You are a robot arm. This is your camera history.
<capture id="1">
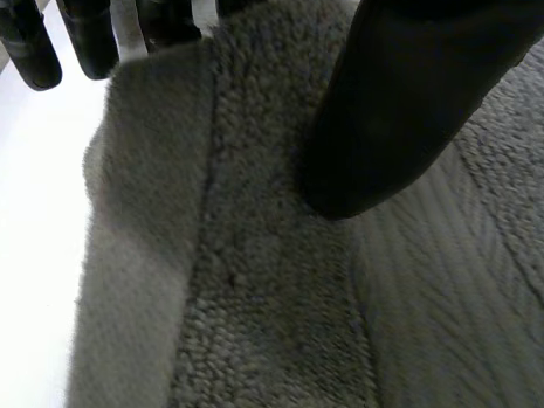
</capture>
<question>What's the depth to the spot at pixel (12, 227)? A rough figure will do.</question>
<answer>32 centimetres</answer>
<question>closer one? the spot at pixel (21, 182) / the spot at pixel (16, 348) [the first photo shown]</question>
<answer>The spot at pixel (16, 348)</answer>
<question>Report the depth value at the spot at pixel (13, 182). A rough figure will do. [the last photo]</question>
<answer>36 centimetres</answer>
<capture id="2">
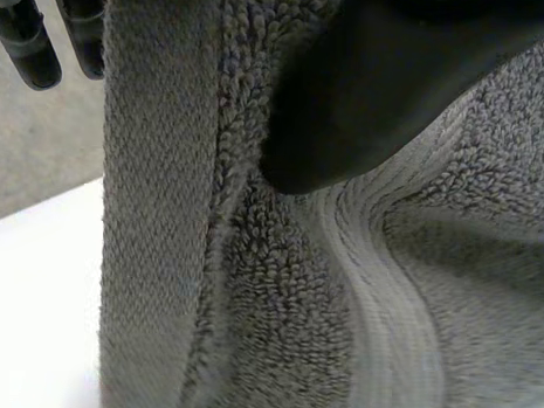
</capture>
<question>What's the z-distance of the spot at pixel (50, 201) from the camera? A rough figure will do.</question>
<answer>64 centimetres</answer>
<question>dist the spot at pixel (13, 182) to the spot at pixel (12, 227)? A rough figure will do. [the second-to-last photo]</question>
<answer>5 centimetres</answer>
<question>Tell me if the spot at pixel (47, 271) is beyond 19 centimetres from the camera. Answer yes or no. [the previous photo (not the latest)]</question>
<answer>Yes</answer>
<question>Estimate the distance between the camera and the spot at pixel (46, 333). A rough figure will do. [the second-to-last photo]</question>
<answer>24 centimetres</answer>
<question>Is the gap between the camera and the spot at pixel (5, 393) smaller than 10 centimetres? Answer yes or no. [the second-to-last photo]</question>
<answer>No</answer>
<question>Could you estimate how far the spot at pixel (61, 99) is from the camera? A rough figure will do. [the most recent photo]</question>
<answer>63 centimetres</answer>
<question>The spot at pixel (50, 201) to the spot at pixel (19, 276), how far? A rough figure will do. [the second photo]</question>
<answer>22 centimetres</answer>
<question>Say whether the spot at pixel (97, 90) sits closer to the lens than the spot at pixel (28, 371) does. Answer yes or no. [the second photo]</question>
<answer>No</answer>
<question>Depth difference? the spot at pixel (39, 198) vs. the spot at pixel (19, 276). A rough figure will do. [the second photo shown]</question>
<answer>20 centimetres</answer>
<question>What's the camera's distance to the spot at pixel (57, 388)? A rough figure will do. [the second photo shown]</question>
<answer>29 centimetres</answer>
